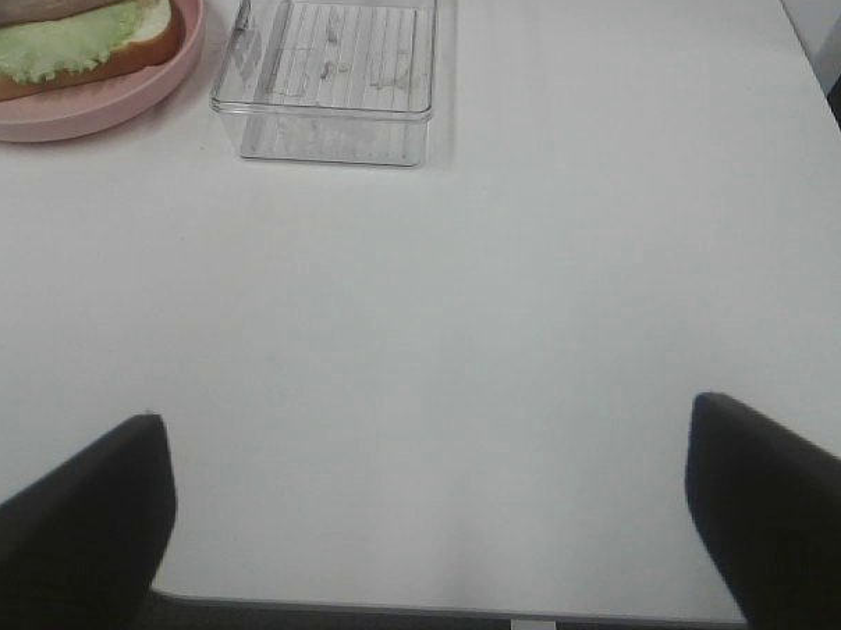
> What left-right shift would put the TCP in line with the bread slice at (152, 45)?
Probably 17.6 centimeters left.
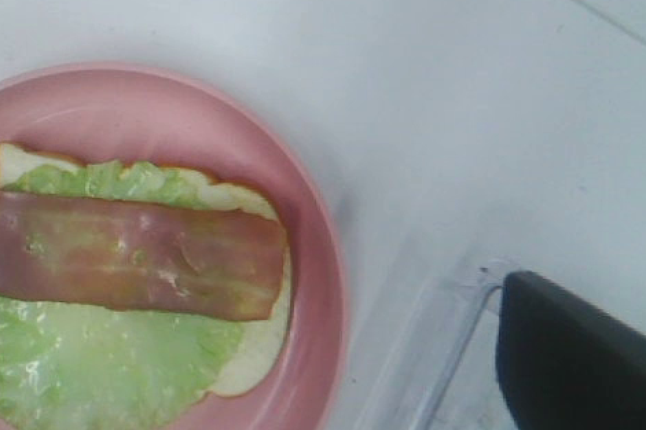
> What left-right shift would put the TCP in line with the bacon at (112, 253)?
Probably 4.7 centimeters left.
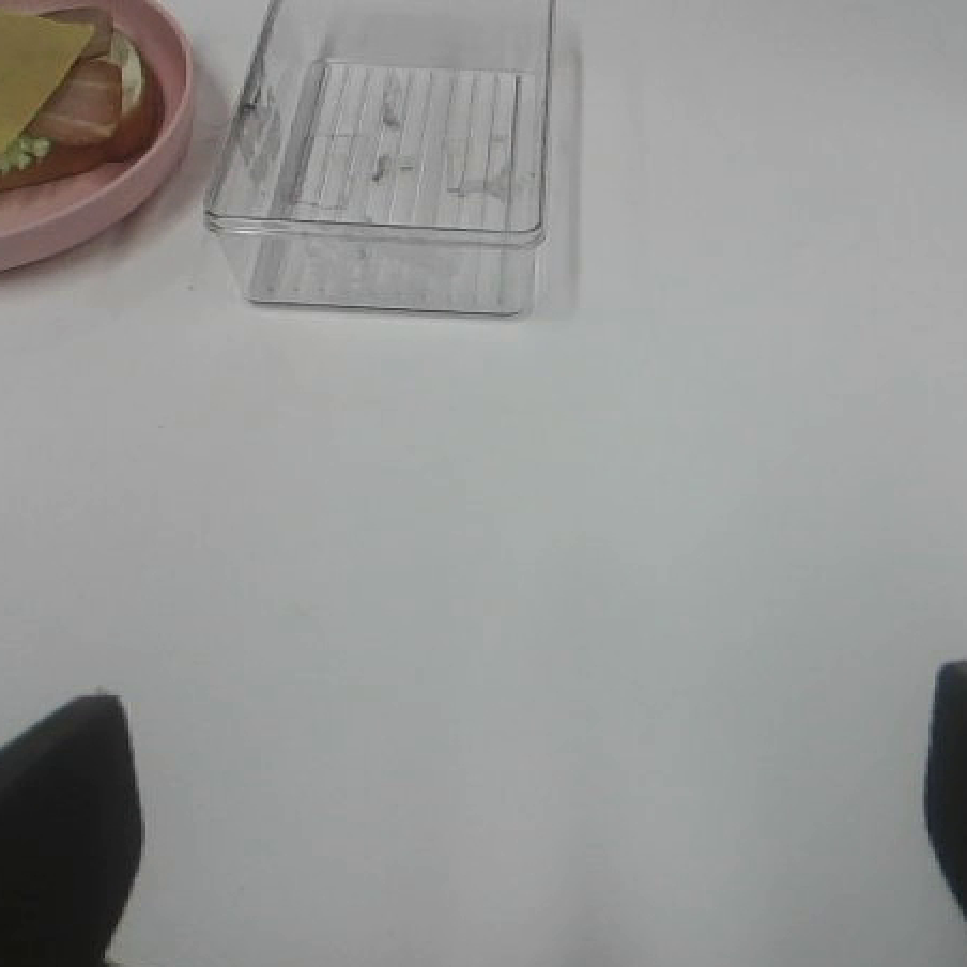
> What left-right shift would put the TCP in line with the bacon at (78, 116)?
Probably 18.6 centimeters left.
